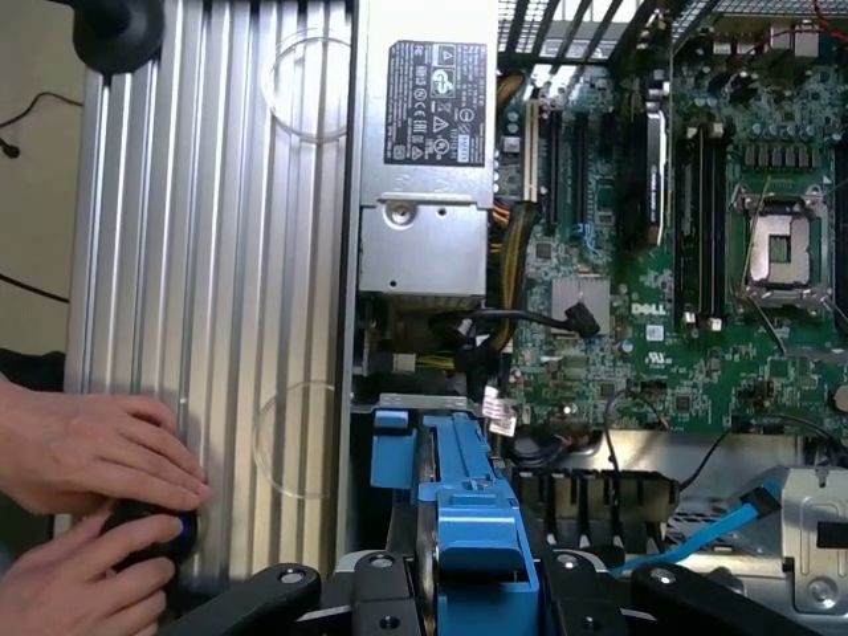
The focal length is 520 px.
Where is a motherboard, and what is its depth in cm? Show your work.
Position in the image: (717, 297)
Opposite edges: (673, 68), (673, 429)
Size in pixels = 429 − 68 = 361 px
True size ≈ 28.6 cm
Distance = focal length × true size ÷ size in pixels = 520 × 28.6 ÷ 361 = 41.2 cm
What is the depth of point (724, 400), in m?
0.400
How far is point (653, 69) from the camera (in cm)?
35.3
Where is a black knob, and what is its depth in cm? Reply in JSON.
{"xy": [127, 510], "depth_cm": 37.9}
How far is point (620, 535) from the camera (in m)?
0.320
